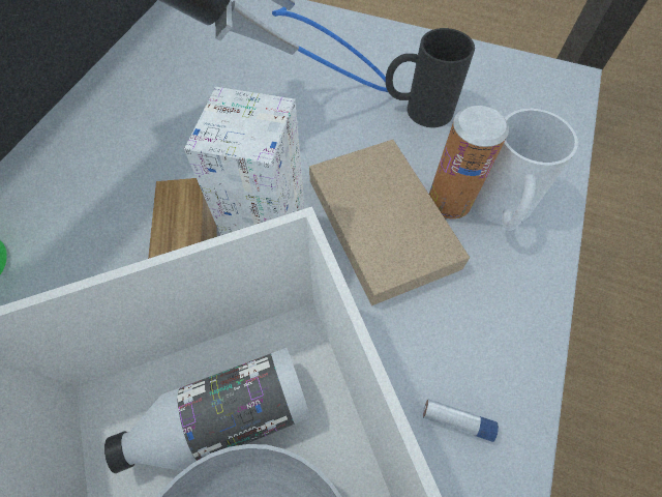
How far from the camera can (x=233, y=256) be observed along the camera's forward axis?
0.33 meters

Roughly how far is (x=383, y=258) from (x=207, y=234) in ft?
0.62

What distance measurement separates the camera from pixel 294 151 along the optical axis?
398 millimetres

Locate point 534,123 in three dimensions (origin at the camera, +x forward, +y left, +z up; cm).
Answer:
(47.2, -22.1, 13.6)

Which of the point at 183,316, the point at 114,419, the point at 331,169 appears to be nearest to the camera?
the point at 183,316

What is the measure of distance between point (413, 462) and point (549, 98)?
22.56 inches

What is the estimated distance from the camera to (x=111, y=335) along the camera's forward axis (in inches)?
14.18

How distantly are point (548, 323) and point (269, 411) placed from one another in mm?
304

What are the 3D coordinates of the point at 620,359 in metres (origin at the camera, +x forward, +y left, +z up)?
(1.178, -0.787, -0.303)

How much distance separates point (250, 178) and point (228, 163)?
0.073ft

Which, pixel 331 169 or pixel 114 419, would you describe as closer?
pixel 114 419

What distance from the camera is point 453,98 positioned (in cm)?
55.7

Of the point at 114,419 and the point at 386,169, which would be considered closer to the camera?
the point at 114,419

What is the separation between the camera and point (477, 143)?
1.334 feet

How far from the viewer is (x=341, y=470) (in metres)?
0.39

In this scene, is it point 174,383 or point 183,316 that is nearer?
point 183,316

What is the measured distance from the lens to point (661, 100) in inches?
65.48

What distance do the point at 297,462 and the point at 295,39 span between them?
0.60m

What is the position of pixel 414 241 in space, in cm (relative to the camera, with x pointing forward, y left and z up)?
(47.0, -9.0, 0.7)

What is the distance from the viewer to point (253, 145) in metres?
0.34

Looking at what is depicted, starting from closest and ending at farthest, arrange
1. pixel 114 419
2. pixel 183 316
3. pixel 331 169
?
pixel 183 316 → pixel 114 419 → pixel 331 169

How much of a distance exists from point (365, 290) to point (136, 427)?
24.9 centimetres

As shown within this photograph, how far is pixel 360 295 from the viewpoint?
18.61 inches
